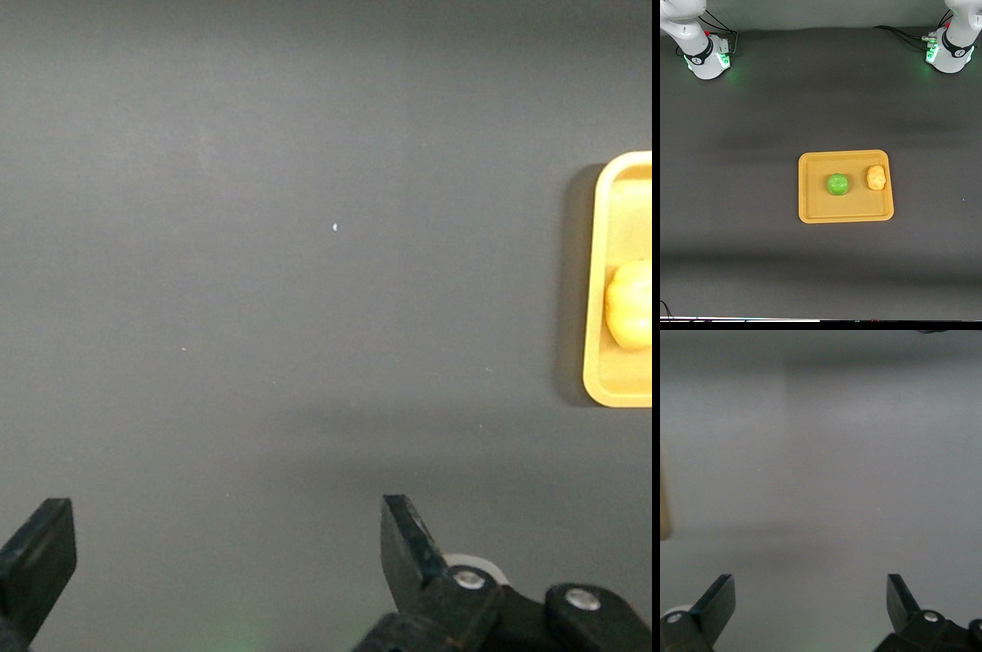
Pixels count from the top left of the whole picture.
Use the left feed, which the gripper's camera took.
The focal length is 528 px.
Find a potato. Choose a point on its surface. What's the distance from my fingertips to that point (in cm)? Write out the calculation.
Where the fingertips would meet: at (229, 530), depth ≈ 16.4 cm
Potato: at (641, 303), depth ≈ 51.9 cm
Ahead = object depth − fingertip depth = 51.9 − 16.4 = 35.5 cm
Right of the fingertips ≈ 38.8 cm
Down from the fingertips ≈ -9.0 cm
Straight-line distance = √(ahead² + right² + down²) = √(35.5² + 38.8² + (-9.0)²) = 53.4 cm
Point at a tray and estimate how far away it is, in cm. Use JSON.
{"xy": [624, 388], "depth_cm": 57.3}
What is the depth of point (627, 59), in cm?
53.2
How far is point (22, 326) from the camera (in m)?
0.611
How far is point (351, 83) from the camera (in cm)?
55.2
